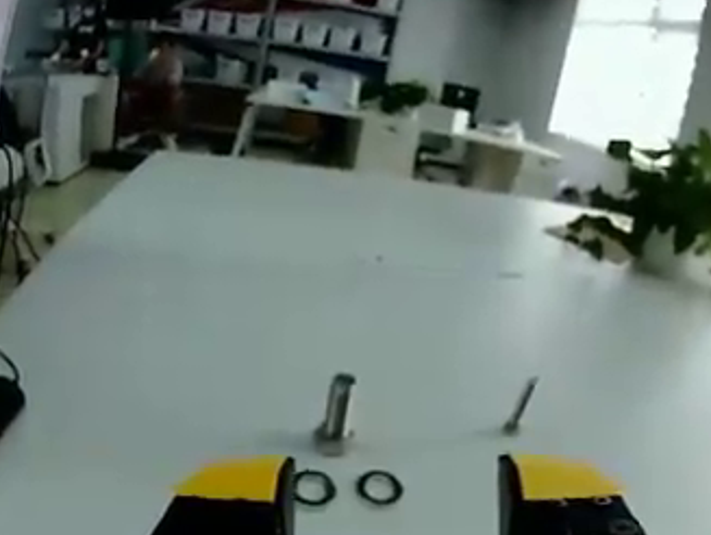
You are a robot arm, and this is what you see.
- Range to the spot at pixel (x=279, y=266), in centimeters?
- approx. 64.4 cm
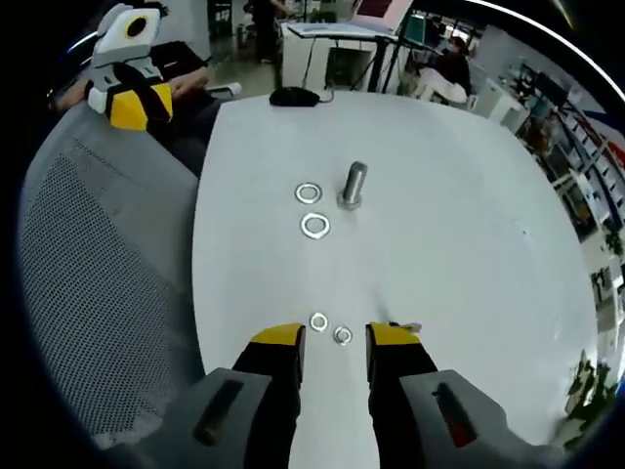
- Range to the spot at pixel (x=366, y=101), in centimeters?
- approx. 43.9 cm
